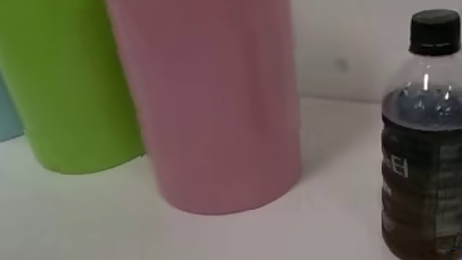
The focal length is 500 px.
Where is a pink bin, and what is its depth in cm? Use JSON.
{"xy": [206, 52], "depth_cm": 37.8}
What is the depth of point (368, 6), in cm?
56.8
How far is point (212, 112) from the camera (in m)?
0.41
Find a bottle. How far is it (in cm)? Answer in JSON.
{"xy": [432, 117], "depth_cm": 31.2}
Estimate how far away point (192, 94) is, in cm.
39.7
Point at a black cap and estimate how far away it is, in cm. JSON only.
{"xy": [428, 33], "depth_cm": 29.9}
